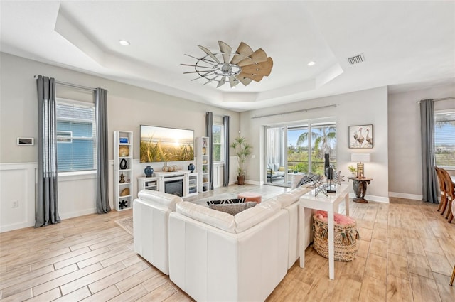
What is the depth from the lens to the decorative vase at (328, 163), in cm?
279.1
